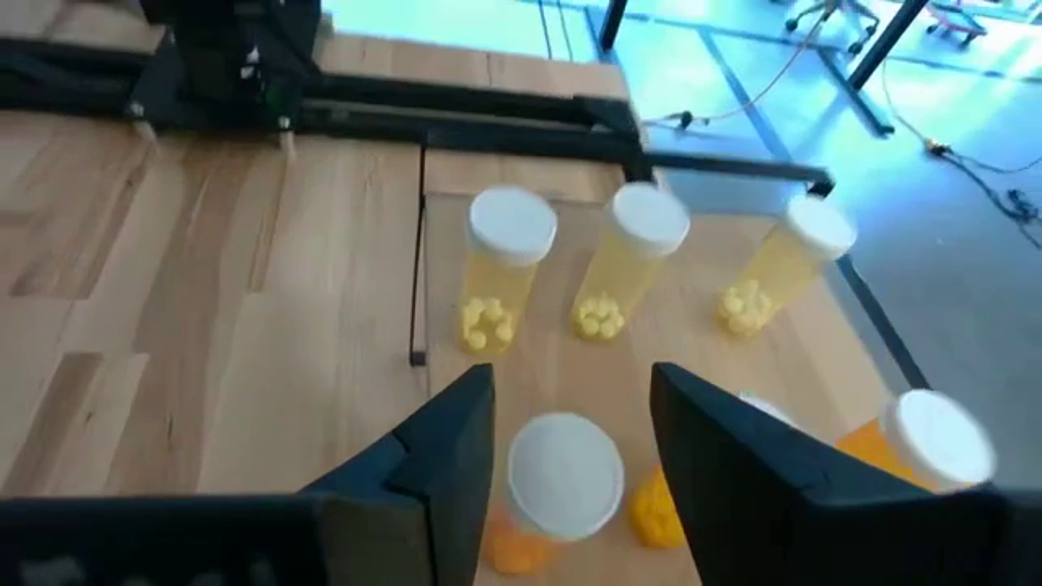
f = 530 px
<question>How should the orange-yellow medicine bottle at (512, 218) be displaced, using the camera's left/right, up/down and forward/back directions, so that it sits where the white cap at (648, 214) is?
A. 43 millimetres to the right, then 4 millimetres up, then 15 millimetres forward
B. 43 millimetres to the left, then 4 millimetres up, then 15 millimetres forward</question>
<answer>A</answer>
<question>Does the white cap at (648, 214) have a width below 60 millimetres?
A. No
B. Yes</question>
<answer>B</answer>
